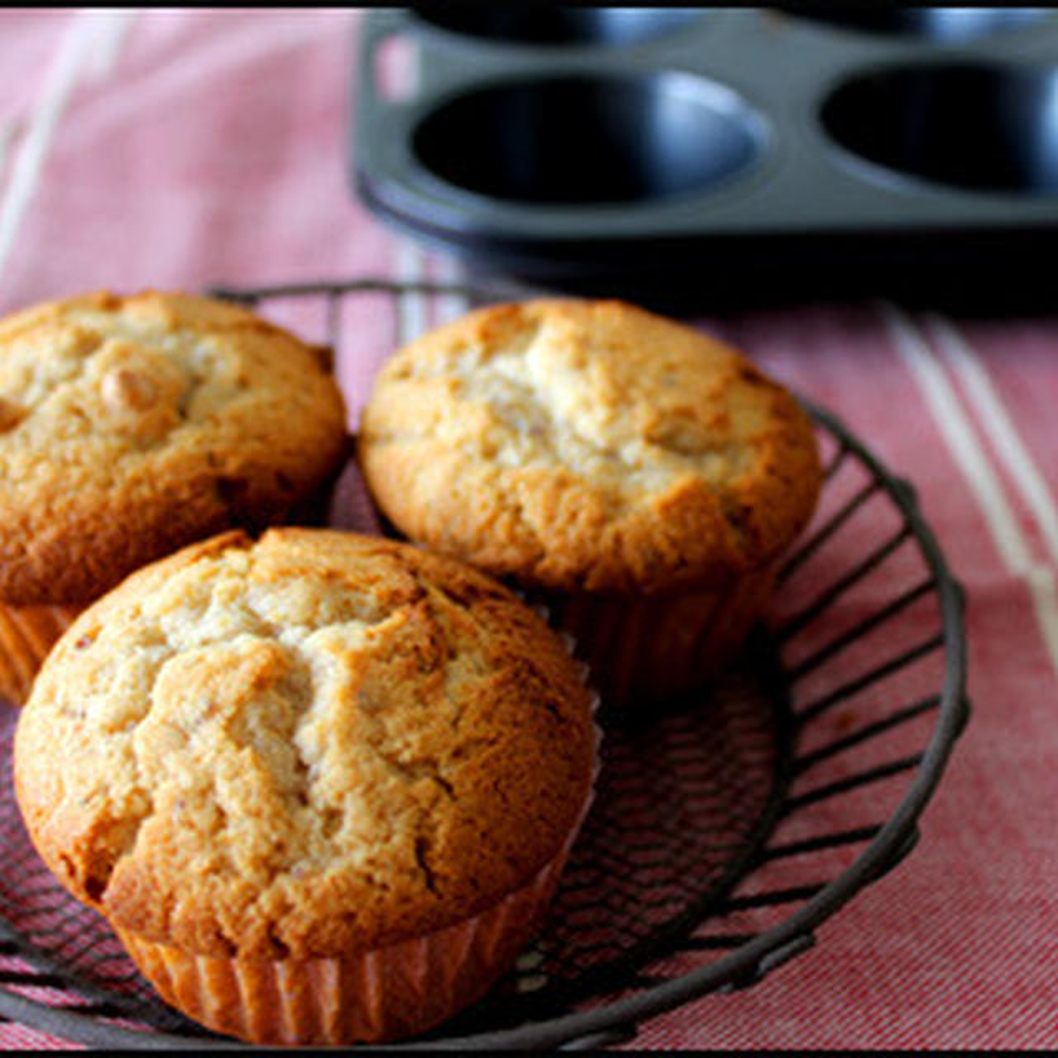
true distance the baked crust at [303, 748] to the muffin tin cavity at [592, 139]: 230 mm.
farther from viewpoint the muffin tin cavity at [592, 139] vs the baked crust at [303, 748]: The muffin tin cavity.
range to the muffin paper liner at [361, 974]: 266 mm.
the spot at pixel [266, 850] depth (from camera): 261 mm.
the spot at pixel [577, 390] depth from viewpoint: 330 mm.
depth reading for the spot at pixel [657, 617]: 324 mm.
the spot at pixel [781, 519] z-depth: 324 mm.
the spot at pixel [781, 519] to the muffin paper liner at [361, 974] dist: 102 mm.
